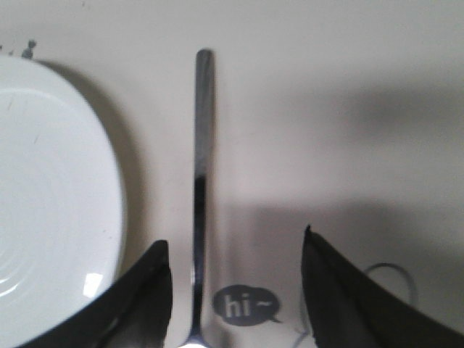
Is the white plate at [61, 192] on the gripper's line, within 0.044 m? nope
